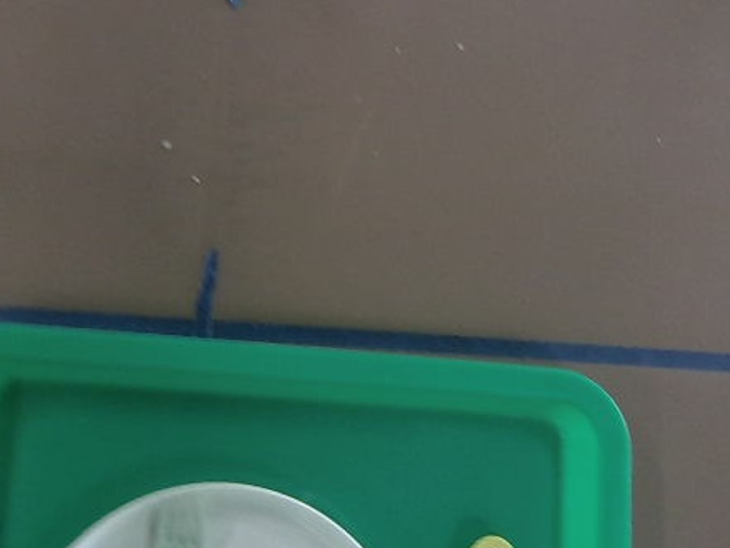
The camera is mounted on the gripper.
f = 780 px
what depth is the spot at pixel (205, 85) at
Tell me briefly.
The estimated depth of the spot at pixel (205, 85) from the camera is 0.411 m.

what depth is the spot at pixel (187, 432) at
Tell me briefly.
The estimated depth of the spot at pixel (187, 432) from the camera is 0.387 m.

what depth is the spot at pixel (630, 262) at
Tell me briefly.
The estimated depth of the spot at pixel (630, 262) from the camera is 0.415 m.

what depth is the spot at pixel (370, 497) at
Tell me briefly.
The estimated depth of the spot at pixel (370, 497) from the camera is 0.390 m.

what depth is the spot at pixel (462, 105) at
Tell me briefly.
The estimated depth of the spot at pixel (462, 105) from the camera is 0.418 m.

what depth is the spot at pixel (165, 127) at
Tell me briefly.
The estimated depth of the spot at pixel (165, 127) from the camera is 0.408 m.

